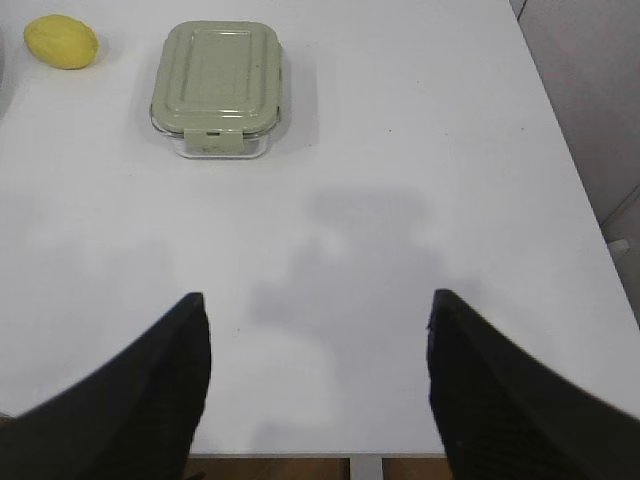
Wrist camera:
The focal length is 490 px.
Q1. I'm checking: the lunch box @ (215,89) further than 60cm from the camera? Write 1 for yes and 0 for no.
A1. 0

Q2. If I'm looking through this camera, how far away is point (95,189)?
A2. 42.0cm

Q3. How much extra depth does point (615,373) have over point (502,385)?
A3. 28.3cm

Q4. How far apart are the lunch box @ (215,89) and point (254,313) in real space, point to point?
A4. 19.1cm

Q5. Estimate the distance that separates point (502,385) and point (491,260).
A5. 34.9cm

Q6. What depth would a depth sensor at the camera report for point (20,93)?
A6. 47.6cm

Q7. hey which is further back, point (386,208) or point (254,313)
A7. Point (386,208)

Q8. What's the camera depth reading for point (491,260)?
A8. 40.8cm

